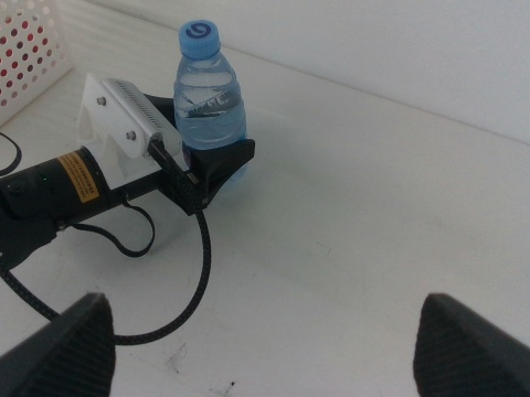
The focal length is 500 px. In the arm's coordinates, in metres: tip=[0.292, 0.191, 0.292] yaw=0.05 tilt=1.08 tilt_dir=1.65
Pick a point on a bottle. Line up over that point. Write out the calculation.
Bottle: pixel (208, 94)
Going straight down, the gripper lands: below the image
Error right in the image ≈ -0.037 m
Error up in the image ≈ 0.281 m
Image right, in the arm's axes = (cos(yaw), sin(yaw)) = (cos(0.05), sin(0.05)) = (0.999, 0.050)
Image up, in the arm's axes = (-sin(yaw), cos(yaw)) = (-0.050, 0.999)
Move = error right × image right + error up × image up = -0.037 × (0.999, 0.050) + 0.281 × (-0.050, 0.999) = (-0.051, 0.279) m
Goal = tip + move = (0.292, 0.191) + (-0.051, 0.279) = (0.241, 0.470) m
Length of the move = √((-0.051)² + 0.279²) = 0.284 m
Lined up already (within 0.02 m)? 0.284 ≥ 0.02, so no
